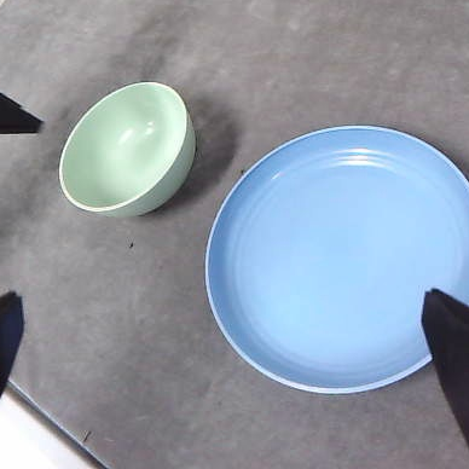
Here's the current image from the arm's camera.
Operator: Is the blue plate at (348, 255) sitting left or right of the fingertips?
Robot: Right.
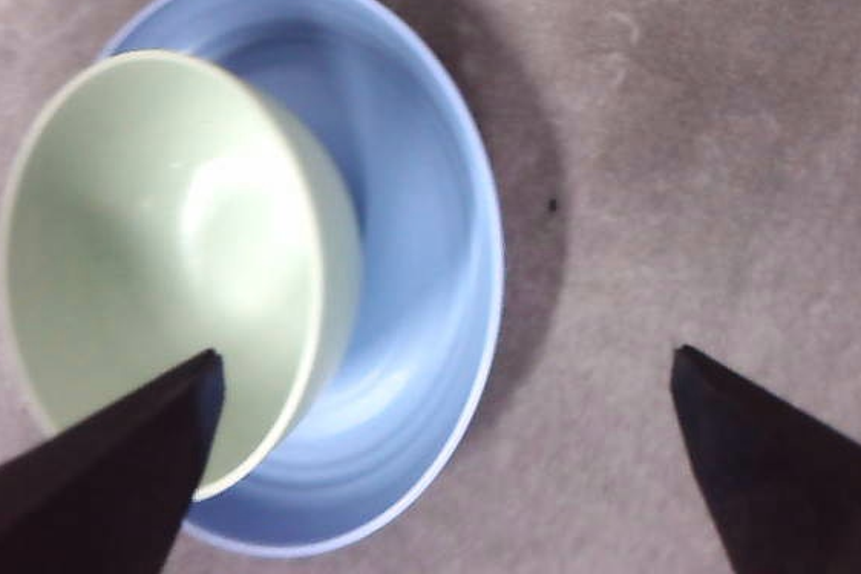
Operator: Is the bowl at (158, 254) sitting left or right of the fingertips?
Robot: Left.
